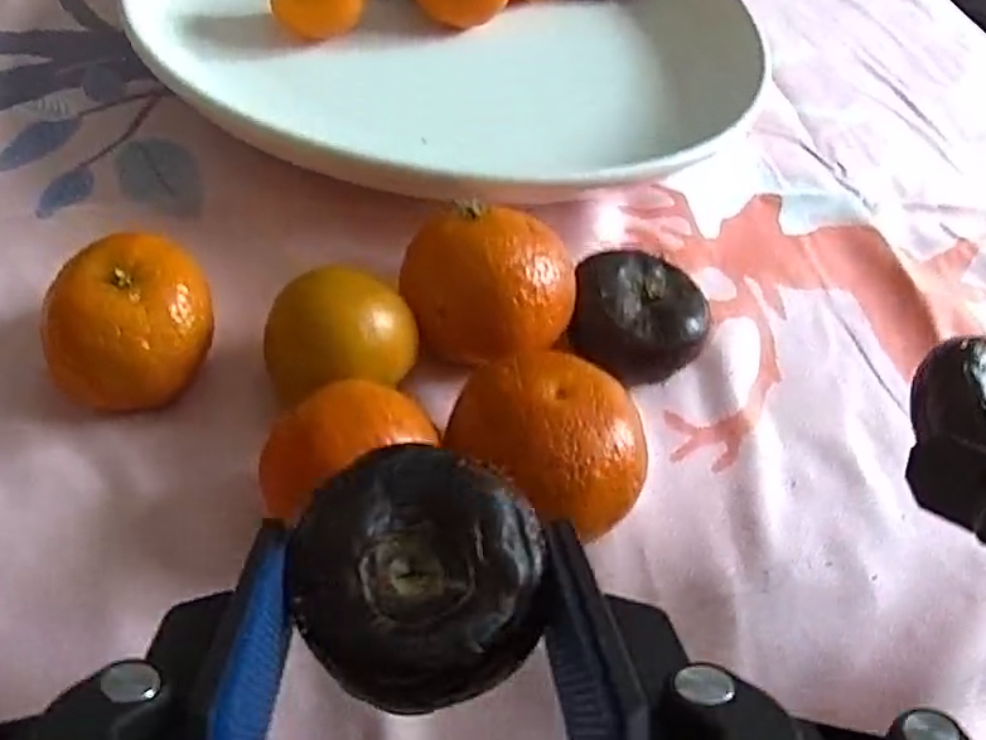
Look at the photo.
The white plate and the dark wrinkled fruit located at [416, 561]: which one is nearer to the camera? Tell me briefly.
The dark wrinkled fruit is the nearer one.
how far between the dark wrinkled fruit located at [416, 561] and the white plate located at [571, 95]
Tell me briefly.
It comes to 21.8cm.
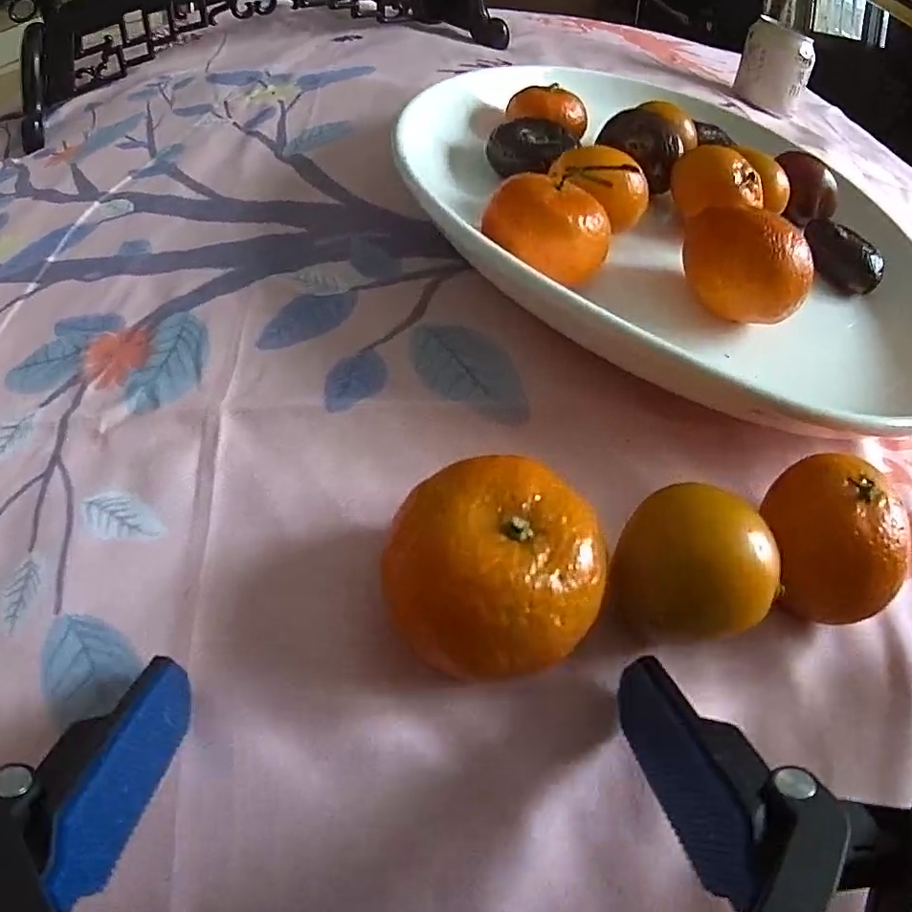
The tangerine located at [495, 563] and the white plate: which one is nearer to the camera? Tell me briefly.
The tangerine is the nearer one.
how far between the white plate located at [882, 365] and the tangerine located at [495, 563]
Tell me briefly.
It comes to 19.7cm.
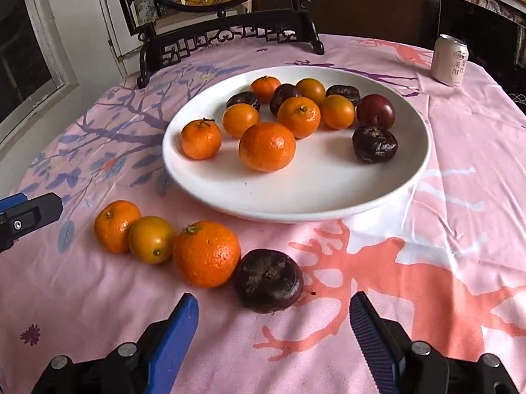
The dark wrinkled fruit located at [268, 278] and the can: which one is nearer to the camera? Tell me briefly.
The dark wrinkled fruit is the nearer one.
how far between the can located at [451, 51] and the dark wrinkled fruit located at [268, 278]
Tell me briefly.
It comes to 46.3cm.
